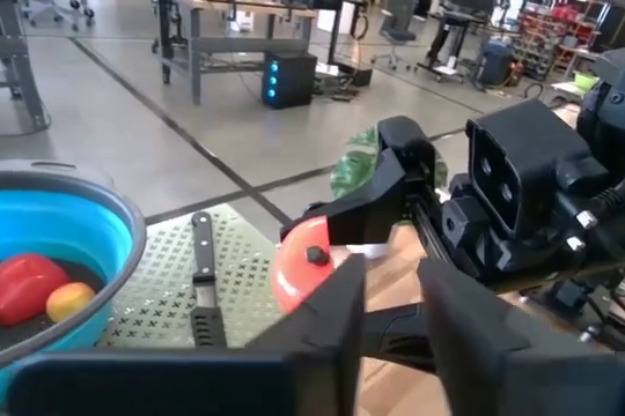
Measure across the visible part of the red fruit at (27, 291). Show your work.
Real size ≈ 5.1 cm
Edge pixels: (27, 254), (27, 319)
Size in pixels = 319 - 254 = 65 px
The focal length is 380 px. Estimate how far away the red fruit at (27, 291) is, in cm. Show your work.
Distance from the camera = focal length · real size / size in pixels = 380 · 5.1 / 65 = 29.8 cm
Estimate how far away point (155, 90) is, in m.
3.503
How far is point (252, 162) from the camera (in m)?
2.735
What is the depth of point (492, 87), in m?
5.695
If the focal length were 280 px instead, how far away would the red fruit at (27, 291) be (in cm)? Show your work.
Distance from the camera = focal length · real size / size in pixels = 280 · 5.1 / 65 = 22.0 cm
